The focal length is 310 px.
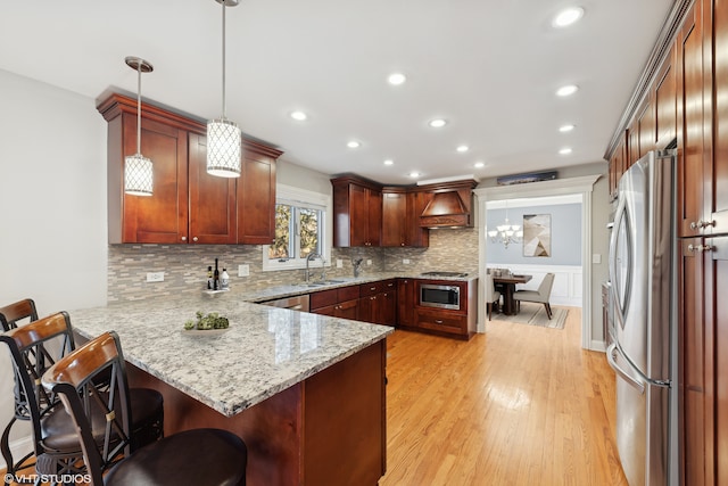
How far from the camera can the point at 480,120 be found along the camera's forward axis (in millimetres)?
2578

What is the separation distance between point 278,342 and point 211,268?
184 centimetres

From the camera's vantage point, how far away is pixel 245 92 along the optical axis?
6.98ft

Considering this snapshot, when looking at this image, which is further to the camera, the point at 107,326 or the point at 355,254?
the point at 355,254

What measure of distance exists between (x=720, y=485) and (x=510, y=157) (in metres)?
3.22

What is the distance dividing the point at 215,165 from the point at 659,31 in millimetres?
2201

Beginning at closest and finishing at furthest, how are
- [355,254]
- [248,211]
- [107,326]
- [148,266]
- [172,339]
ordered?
[172,339] < [107,326] < [148,266] < [248,211] < [355,254]

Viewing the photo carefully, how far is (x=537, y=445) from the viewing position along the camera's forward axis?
2.03m

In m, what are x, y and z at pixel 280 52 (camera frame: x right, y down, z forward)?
(-0.46, -1.05, 1.69)

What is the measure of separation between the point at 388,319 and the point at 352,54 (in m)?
3.76

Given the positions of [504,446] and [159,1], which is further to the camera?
[504,446]

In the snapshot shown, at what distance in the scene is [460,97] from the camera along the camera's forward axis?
7.16 feet

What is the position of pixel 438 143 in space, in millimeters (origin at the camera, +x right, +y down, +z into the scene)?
(771, -1024, 3178)

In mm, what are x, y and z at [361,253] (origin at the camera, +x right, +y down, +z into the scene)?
(-47, 171, 5117)

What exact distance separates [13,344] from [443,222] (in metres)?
4.46

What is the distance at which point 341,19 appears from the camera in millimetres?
1446

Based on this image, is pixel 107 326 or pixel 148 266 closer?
pixel 107 326

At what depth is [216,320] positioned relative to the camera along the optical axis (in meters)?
1.56

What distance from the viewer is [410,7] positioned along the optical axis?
1.37 m

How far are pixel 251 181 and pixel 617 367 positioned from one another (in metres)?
3.04

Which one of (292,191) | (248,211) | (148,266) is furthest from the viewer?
(292,191)

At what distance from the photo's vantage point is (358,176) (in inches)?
182

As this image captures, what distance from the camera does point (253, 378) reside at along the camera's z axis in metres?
1.04
